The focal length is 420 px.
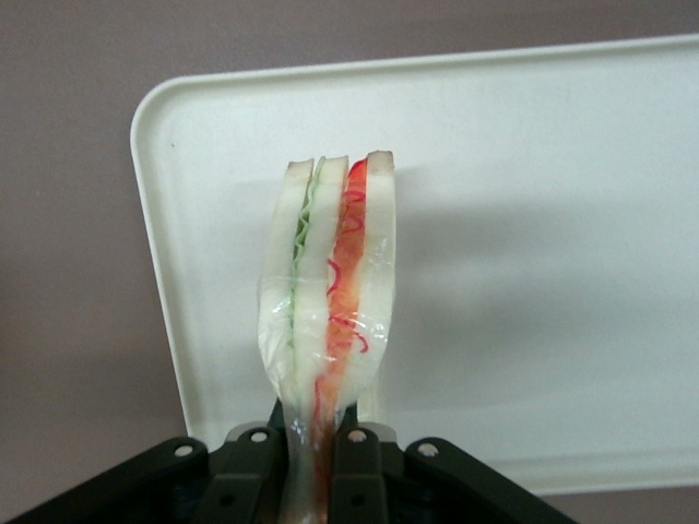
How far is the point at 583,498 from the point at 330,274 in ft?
0.875

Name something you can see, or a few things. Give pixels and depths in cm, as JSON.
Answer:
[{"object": "tray", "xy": [569, 272], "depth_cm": 24.8}, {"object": "sandwich", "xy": [328, 317], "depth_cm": 14.1}]

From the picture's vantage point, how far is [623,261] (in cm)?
24.6

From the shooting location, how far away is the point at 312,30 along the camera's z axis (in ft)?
0.713

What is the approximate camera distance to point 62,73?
22.4 centimetres

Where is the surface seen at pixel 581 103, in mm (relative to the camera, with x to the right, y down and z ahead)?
(122, -88, 224)

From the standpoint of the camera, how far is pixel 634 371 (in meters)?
0.264

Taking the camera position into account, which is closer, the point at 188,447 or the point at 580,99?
the point at 188,447

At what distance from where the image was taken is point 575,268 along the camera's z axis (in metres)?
0.247

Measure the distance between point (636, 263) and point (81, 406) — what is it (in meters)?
0.355

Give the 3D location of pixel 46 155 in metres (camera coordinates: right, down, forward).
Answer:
(-0.170, -0.062, 0.234)

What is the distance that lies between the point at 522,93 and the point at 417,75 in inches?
2.22

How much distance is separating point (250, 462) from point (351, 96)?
7.26 inches

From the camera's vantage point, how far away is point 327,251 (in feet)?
0.509

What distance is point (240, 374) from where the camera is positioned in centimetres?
26.4

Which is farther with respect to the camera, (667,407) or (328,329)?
(667,407)

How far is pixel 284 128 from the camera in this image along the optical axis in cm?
22.8

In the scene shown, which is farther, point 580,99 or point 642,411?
point 642,411
